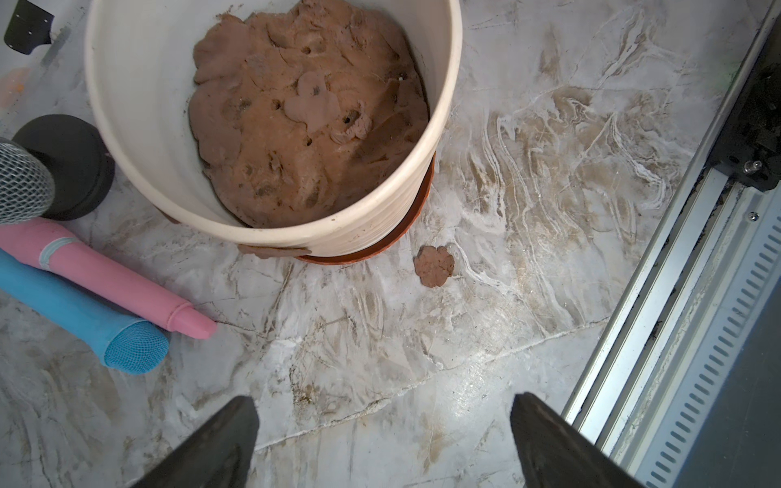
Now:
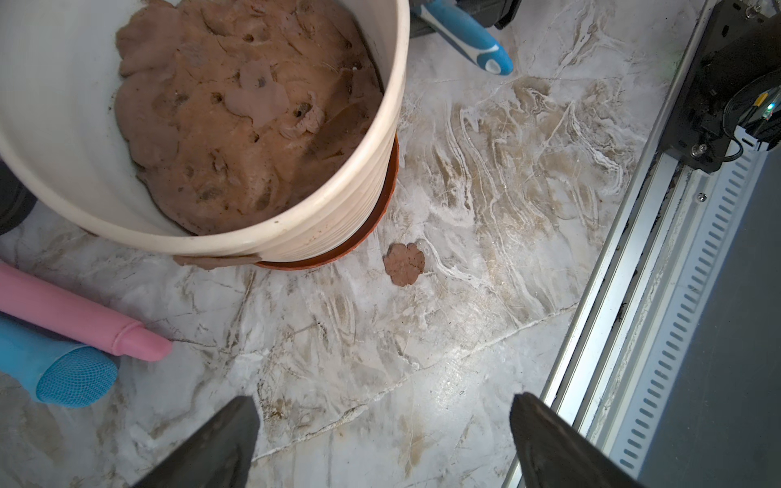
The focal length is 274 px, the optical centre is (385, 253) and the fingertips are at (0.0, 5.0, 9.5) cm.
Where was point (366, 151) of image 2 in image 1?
[415, 160]
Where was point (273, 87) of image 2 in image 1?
[326, 95]
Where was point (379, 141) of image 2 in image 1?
[427, 151]
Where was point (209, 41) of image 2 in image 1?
[272, 53]
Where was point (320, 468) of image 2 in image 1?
[343, 454]
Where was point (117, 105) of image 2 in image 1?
[190, 109]
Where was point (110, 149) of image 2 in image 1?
[183, 147]
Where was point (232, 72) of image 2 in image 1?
[290, 81]
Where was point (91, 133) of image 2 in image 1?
[169, 133]
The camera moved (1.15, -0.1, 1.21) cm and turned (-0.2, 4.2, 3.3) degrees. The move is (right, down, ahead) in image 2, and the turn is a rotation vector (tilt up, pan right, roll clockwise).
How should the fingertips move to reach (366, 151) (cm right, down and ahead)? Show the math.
In image 1: (415, 160)
Lens distortion: small
With the camera's turn undone = (415, 160) rotated by (0.2, -4.2, -3.3) degrees = (389, 158)
Parallax in x = 389 − 366 = 23 px
Pixels from centre = 389 − 385 = 4 px
Depth = (focal length × move right − pixels from centre × move ahead) / parallax = (274 × 1.15 − 4 × 1.21) / 23 = (315.1 − 4.84) / 23 = 310.26 / 23 = 13.5 cm
Right of the camera ≈ -0.9 cm
Down from the camera ≈ -4.7 cm
From the fingertips = (right, down, depth) − fingertips = (-0.9, -4.7, 13.5) − (0.0, 5.0, 9.5) = (-0.9, -9.7, 4.0) cm
Would closing now pinch that exact spot? no
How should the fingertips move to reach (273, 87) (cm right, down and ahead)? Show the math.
In image 1: (326, 95)
Lens distortion: small
With the camera's turn undone = (326, 95) rotated by (0.2, -4.2, -3.3) degrees = (295, 95)
Parallax in x = 295 − 273 = 22 px
Pixels from centre = 295 − 385 = -90 px
Depth = (focal length × move right − pixels from centre × move ahead) / parallax = (274 × 1.15 − (-90) × 1.21) / 22 = (315.1 − (-108.9)) / 22 = 424 / 22 = 19.3 cm
Right of the camera ≈ -7.9 cm
Down from the camera ≈ -11.0 cm
From the fingertips = (right, down, depth) − fingertips = (-7.9, -11.0, 19.3) − (0.0, 5.0, 9.5) = (-7.9, -16.0, 9.8) cm
Would closing now pinch that exact spot? no
